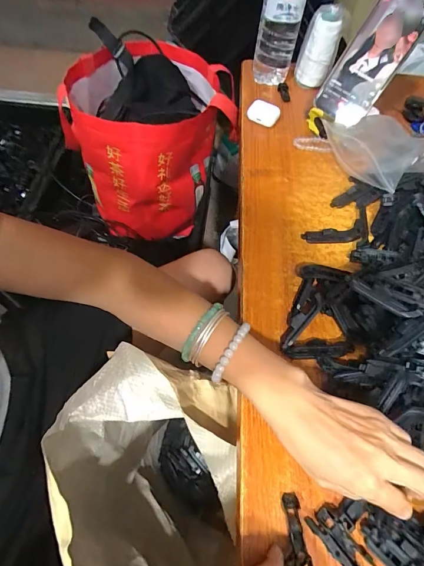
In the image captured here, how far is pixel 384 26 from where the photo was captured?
1.538 feet

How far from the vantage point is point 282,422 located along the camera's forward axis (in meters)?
0.266

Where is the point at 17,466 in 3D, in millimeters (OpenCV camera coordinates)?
(-198, 187, 340)

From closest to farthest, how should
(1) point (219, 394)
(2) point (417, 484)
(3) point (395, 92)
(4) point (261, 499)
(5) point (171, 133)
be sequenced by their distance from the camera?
(2) point (417, 484) < (4) point (261, 499) < (1) point (219, 394) < (5) point (171, 133) < (3) point (395, 92)

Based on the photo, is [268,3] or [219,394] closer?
[219,394]

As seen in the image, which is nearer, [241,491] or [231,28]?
[241,491]

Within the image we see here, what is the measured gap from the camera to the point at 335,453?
0.804 ft

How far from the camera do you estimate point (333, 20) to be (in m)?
0.527

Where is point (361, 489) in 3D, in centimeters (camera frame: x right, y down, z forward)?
(10.5, 14.5, 23.4)

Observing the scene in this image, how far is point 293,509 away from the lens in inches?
11.44

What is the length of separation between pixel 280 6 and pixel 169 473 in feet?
2.739

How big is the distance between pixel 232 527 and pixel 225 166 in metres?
0.996

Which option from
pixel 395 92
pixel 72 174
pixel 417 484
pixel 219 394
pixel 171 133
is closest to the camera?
pixel 417 484

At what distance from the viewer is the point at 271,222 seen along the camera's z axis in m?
0.451

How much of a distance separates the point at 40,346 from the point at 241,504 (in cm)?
28.8

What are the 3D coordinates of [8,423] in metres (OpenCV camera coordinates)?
(-0.218, 0.150, 0.356)

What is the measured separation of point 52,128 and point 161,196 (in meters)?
0.573

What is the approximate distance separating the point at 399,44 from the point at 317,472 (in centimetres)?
55.8

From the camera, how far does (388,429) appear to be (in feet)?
0.853

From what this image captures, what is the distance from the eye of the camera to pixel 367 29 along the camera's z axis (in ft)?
1.581

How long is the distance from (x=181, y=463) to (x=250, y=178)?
0.571m

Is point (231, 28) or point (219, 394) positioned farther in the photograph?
point (231, 28)

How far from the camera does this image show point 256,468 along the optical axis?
1.013 feet
